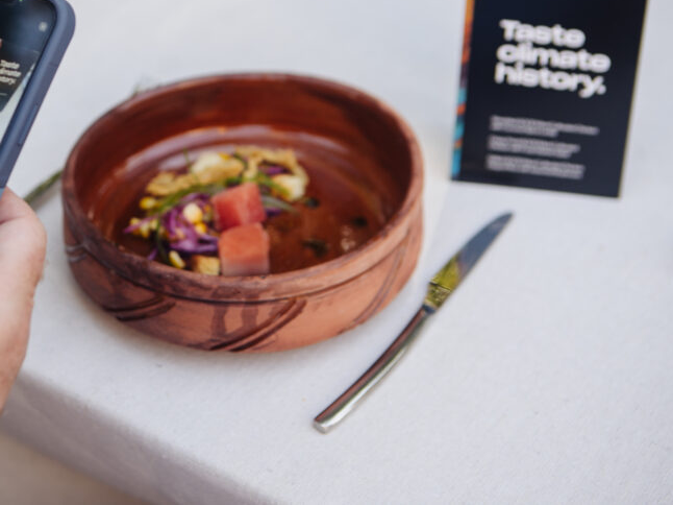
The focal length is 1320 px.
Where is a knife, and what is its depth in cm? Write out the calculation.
Pixel: (417, 322)
Edge pixels: (323, 431), (506, 213)
Apparent size = √((506 − 323)² + (431 − 213)²) = 285 px
True size ≈ 13.5 cm
Depth = focal length × true size / apparent size = 1320 × 13.5 / 285 = 62.5 cm
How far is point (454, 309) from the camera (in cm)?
63.4
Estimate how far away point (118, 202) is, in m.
0.685
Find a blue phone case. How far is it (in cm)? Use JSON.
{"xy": [5, 145], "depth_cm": 56.1}
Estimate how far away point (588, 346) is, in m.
0.611
